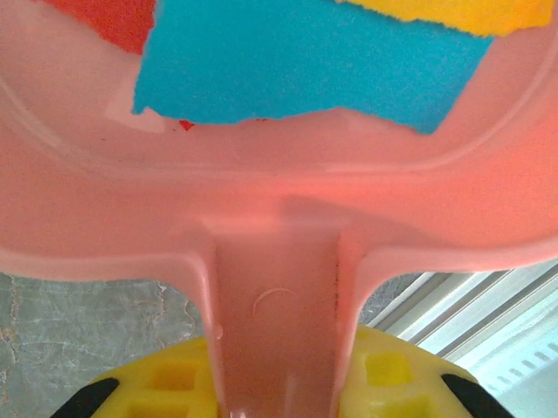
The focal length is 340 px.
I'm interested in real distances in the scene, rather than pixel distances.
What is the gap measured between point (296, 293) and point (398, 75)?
0.164ft

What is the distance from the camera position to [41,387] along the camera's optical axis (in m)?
0.22

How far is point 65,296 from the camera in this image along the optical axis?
18.6cm

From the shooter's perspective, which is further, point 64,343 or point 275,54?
point 64,343

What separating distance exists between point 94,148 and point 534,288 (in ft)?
0.84

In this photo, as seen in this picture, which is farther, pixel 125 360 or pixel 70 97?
pixel 125 360

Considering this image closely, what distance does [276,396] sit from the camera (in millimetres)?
73

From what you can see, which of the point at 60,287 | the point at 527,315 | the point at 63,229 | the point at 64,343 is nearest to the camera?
the point at 63,229

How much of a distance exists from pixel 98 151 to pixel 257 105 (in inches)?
1.46

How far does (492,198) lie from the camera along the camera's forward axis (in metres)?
0.07

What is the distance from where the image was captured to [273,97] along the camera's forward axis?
0.239ft

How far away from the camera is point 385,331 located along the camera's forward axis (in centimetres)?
22.4

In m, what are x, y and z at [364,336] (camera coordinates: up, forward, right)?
(-0.029, 0.079, 0.021)

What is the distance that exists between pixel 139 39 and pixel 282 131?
0.03m

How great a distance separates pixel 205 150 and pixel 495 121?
0.07m

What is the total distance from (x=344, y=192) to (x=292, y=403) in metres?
0.05

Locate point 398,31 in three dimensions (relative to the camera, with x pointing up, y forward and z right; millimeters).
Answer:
(36, 68, 25)

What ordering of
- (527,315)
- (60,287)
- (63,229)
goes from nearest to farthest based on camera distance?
(63,229) → (60,287) → (527,315)

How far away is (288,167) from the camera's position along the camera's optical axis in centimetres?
7.7

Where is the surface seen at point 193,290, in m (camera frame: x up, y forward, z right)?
(-0.013, 0.057, -0.014)

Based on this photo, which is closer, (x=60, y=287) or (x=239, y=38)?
(x=239, y=38)

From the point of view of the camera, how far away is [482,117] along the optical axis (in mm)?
77

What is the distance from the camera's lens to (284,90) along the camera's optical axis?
0.237ft
